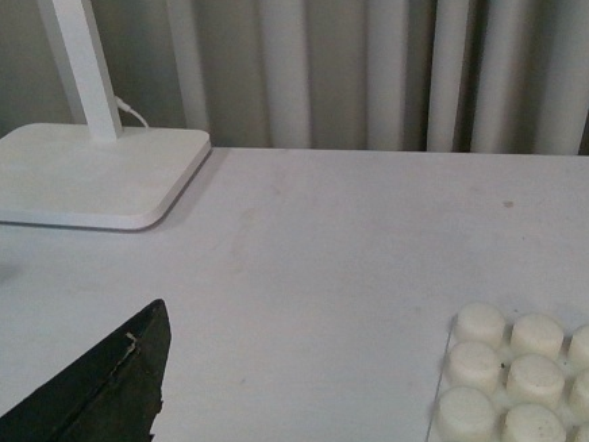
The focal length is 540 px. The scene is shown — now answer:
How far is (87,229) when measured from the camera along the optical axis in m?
0.444

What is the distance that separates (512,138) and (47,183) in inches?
17.61

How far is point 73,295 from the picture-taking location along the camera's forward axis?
37.7 centimetres

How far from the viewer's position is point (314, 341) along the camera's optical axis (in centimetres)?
32.8

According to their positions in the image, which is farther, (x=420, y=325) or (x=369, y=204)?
(x=369, y=204)

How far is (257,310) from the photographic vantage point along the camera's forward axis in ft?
1.159

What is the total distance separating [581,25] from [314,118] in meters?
0.277

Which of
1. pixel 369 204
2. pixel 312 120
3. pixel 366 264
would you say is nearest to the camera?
pixel 366 264

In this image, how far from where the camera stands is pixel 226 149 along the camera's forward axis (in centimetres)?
56.2

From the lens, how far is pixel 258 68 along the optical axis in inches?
22.19

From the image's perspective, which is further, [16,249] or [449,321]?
[16,249]

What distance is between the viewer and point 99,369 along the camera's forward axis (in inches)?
3.20

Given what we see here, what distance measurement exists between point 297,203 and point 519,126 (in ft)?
0.854

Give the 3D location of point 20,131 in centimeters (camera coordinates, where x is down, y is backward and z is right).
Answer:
(-9.3, -57.2, -28.2)

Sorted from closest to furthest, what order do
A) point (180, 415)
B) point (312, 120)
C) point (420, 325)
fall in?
point (180, 415), point (420, 325), point (312, 120)

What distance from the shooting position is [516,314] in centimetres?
33.5

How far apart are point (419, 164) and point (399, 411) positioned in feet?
0.912

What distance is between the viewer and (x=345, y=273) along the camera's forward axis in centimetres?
37.8

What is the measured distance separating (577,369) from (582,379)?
0.071 ft

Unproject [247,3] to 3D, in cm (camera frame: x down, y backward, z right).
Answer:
(-21.6, -52.8, -4.6)

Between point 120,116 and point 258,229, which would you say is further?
point 120,116

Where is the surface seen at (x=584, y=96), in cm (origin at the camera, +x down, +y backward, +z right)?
(-11.8, -48.6, 27.6)

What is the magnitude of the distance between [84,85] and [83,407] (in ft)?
1.587
